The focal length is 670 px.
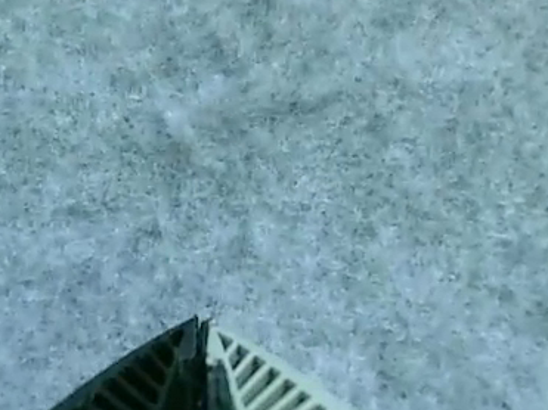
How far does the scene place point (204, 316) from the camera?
0.132 m

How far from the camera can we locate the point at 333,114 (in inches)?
5.65

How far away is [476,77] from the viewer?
146mm

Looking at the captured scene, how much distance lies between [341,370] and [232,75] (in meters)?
0.064

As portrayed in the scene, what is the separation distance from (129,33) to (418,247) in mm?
73

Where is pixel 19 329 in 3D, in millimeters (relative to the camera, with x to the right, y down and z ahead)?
(-48, 24, 124)

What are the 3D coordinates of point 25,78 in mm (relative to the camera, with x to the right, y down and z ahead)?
(-54, -27, 143)

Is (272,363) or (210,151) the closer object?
(272,363)

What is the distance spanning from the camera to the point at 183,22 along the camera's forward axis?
136mm

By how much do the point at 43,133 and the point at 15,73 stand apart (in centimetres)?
1.5

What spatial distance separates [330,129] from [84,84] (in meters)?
0.052

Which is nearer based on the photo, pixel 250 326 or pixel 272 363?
pixel 272 363

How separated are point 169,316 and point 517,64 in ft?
0.296

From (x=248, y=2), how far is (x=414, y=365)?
80mm

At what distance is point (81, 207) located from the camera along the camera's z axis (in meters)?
0.129

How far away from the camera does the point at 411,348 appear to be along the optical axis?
135mm

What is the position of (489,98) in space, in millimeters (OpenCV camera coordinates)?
(45, -22, 146)

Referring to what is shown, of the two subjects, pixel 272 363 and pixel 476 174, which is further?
pixel 476 174

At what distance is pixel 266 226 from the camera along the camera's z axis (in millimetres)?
138

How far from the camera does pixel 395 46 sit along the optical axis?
0.144 m

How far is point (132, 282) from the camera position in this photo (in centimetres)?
12.6
